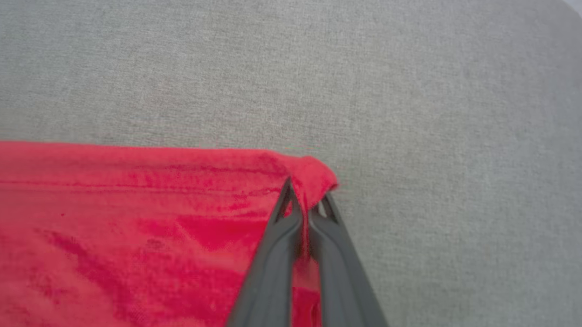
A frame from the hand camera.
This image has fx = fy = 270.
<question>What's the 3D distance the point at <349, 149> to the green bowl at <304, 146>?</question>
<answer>Can't see any green bowl</answer>
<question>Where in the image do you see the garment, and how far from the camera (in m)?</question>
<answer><120, 246>, 0.173 m</answer>
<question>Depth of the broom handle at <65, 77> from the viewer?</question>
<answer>Not in frame</answer>
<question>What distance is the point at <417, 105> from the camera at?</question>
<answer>Approximately 0.202 m</answer>
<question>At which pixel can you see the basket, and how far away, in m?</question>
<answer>Not in this picture</answer>
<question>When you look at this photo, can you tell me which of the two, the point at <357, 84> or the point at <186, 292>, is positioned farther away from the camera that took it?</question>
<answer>The point at <357, 84></answer>
